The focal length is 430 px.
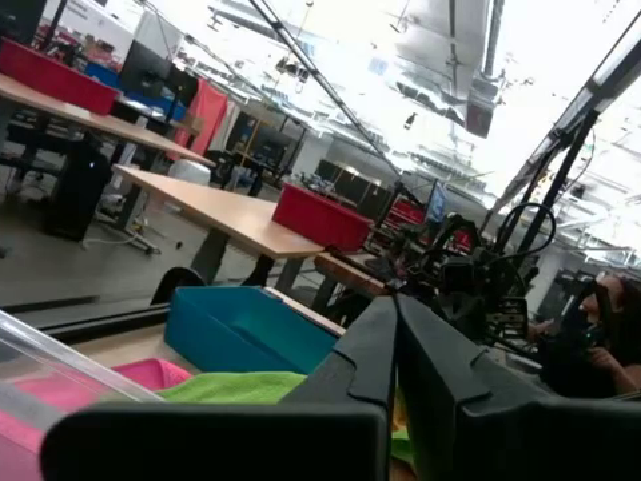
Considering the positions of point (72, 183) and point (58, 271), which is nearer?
point (58, 271)

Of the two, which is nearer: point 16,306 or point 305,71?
point 16,306

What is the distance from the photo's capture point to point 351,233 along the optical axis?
218.2 cm

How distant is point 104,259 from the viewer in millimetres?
3114

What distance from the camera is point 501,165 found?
16.538ft

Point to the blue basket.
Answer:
(250,328)

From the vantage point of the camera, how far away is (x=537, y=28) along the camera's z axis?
3402 millimetres

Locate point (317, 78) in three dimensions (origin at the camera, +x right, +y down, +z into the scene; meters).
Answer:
(-0.030, -1.953, 5.236)

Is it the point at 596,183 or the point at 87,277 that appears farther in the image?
the point at 596,183

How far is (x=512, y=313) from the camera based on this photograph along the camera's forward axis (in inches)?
22.99

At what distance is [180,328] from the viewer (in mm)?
574

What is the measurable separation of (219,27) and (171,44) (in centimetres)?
103.7

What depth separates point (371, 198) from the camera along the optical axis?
16.545ft

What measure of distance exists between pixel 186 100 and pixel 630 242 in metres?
5.122

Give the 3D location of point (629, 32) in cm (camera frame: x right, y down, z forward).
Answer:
(152.8, -103.0, 199.5)

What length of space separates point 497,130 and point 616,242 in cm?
187.4

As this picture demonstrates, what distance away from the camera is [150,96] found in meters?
4.266
